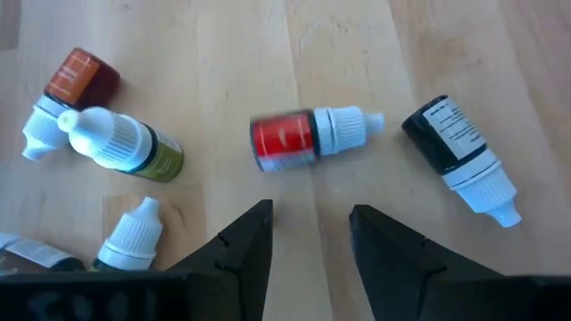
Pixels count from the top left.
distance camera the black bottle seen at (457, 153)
Depth: 9.8 centimetres.
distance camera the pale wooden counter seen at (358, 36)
Depth: 13.5 centimetres.
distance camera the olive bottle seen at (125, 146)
Depth: 9.0 centimetres.
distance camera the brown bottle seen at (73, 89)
Depth: 11.8 centimetres.
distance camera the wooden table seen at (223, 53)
Depth: 13.7 centimetres.
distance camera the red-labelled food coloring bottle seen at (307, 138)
Depth: 10.3 centimetres.
